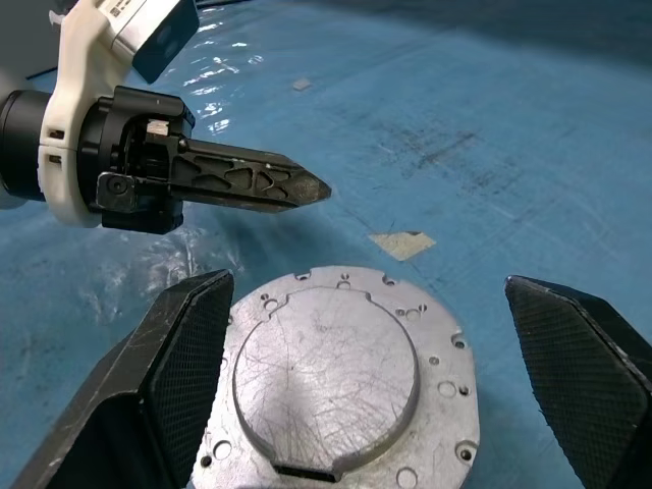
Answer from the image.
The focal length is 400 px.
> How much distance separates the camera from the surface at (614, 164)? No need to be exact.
The camera is 10 in from the surface at (614, 164).
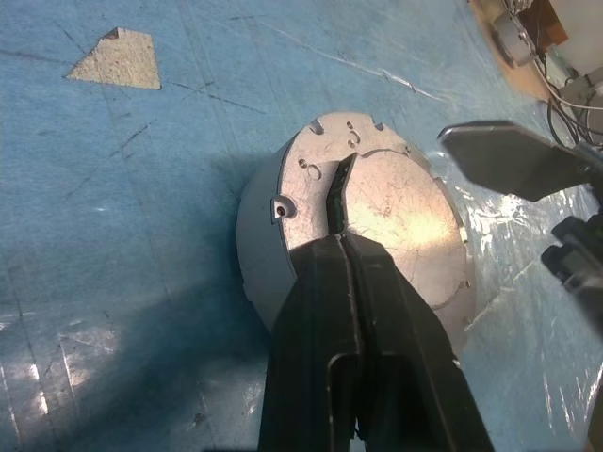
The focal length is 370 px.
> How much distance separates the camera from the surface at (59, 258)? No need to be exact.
The camera is 4 in from the surface at (59, 258).
